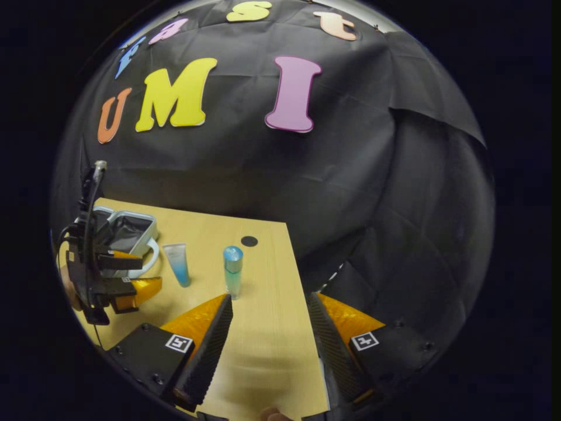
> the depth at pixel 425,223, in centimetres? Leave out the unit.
58.5
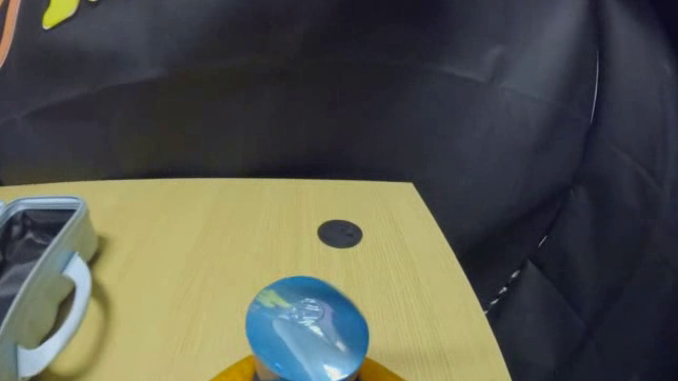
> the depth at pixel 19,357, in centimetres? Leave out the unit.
16.0
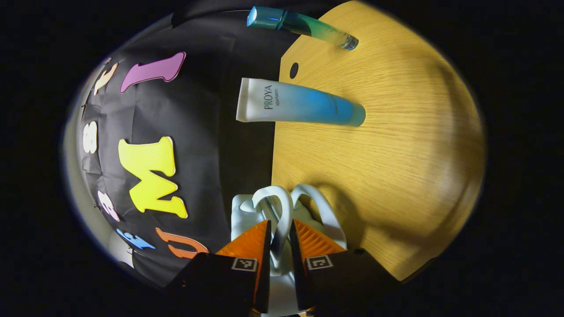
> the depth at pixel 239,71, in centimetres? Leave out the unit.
36.6
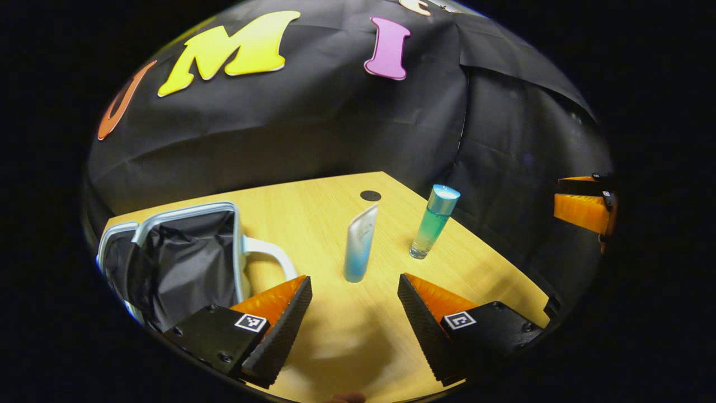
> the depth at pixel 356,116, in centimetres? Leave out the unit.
44.5
